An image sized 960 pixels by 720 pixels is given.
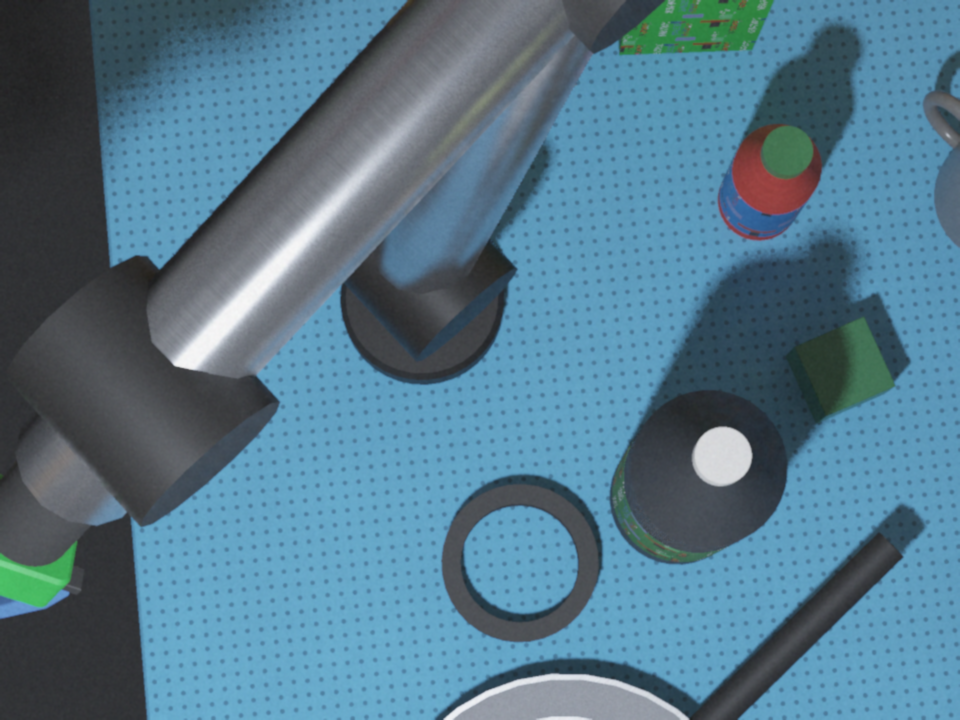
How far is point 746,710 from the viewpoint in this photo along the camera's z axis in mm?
1603

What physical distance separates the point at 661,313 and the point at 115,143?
378mm

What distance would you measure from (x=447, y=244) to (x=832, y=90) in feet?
1.39

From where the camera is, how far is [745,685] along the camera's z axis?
1.59 metres

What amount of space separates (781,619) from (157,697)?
406mm

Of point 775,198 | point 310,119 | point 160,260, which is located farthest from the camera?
point 160,260

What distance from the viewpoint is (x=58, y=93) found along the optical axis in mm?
2356

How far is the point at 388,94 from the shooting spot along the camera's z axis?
1.05m

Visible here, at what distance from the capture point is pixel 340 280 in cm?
109.0

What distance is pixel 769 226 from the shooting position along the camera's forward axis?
1.63 metres

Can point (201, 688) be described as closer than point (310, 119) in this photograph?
No

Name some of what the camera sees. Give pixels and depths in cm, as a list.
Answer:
- bottle (698, 477): 137.1 cm

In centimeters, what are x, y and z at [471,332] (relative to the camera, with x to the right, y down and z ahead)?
(-0.5, -1.8, 163.9)

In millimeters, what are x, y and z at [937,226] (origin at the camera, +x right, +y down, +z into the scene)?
(302, -88, 1684)

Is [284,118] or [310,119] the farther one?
[284,118]

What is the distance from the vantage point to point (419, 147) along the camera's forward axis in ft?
3.48

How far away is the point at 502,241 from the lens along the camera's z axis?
1682mm

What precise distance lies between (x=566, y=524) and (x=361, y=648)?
0.16m
